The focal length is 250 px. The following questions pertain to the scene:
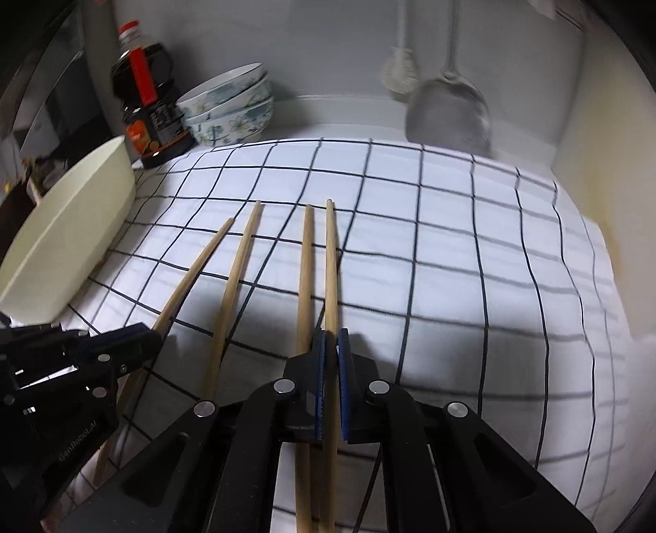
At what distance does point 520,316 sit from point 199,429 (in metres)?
0.170

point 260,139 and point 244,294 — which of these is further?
point 260,139

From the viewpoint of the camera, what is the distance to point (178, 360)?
126 mm

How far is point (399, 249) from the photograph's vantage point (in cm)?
16.1

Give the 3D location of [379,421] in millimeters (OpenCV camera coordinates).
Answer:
(15, 44, 68)

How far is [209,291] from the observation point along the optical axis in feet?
0.501

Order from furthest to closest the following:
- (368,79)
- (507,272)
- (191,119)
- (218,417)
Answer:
(368,79) > (191,119) > (507,272) > (218,417)

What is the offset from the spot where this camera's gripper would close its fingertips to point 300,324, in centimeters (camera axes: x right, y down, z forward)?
(-1.7, -1.2, 0.5)

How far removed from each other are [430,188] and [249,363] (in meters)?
0.184

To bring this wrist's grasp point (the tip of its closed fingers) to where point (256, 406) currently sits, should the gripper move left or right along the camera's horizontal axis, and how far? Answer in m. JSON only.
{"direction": "left", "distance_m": 0.023}

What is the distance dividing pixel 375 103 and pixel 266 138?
0.492 feet

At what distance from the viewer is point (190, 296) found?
15.1 centimetres

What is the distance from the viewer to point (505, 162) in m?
0.239

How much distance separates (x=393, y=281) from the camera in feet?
0.484

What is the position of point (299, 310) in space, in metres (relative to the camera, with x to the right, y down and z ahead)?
(-0.017, 0.017, 0.139)

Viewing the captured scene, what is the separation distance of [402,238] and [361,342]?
80 millimetres

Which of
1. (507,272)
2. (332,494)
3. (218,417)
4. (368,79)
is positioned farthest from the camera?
(368,79)

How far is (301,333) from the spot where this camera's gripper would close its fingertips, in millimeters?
18

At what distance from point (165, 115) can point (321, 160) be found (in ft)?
0.849

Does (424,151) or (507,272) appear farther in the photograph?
(424,151)

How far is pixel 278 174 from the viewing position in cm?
20.8

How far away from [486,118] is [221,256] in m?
0.278

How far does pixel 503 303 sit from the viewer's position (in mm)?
130

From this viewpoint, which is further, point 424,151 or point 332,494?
point 424,151

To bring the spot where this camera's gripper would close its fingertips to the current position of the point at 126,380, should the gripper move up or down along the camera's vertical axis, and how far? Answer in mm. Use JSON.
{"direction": "down", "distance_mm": 26}

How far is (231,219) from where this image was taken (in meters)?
0.189

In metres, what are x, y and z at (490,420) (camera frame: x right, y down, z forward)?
(0.082, 0.072, 0.095)
